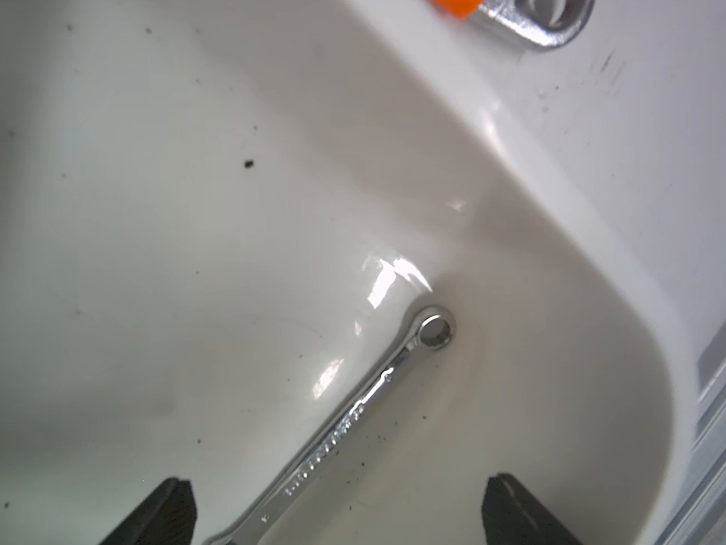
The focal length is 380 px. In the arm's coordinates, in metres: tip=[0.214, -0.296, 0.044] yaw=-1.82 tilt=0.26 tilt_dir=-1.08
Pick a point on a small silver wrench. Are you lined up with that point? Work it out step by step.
Small silver wrench: pixel (344, 424)
Spot straight below the gripper: (324, 409)
Error right in the picture ≈ 0.006 m
Error up in the picture ≈ -0.007 m
Picture right, in the arm's axes = (cos(yaw), sin(yaw)) = (cos(-1.82), sin(-1.82)) = (-0.247, -0.969)
Picture up, in the arm's axes = (-sin(yaw), cos(yaw)) = (0.969, -0.247)
Move = error right × picture right + error up × picture up = 0.006 × (-0.247, -0.969) + (-0.007) × (0.969, -0.247) = (-0.008, -0.004) m
Target = tip + move = (0.214, -0.296) + (-0.008, -0.004) = (0.206, -0.300) m
Distance to move = √((-0.008)² + (-0.004)²) = 0.009 m
Lined up (within 0.02 m)? 0.009 < 0.02, so yes
